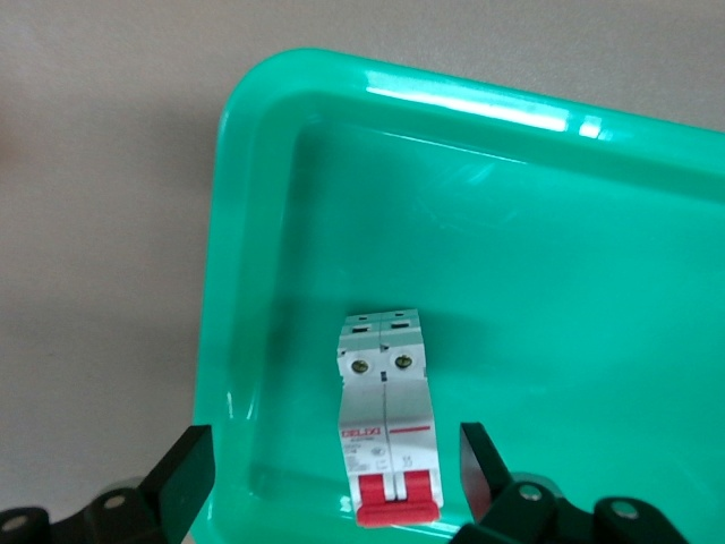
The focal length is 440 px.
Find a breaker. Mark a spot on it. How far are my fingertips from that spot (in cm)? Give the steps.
Where the fingertips would meet: at (336, 433), depth ~ 16.4 cm
Breaker: at (386, 408), depth ~ 16.6 cm
Forward = object depth - fingertip depth = 16.6 - 16.4 = 0.2 cm
Right of the fingertips ~ 1.9 cm
Down from the fingertips ~ -0.9 cm
Distance = sqrt(forward**2 + right**2 + down**2) = sqrt(0.2**2 + 1.9**2 + (-0.9)**2) = 2.1 cm
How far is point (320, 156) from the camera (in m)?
0.194
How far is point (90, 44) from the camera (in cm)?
18.5
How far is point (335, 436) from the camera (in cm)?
24.0
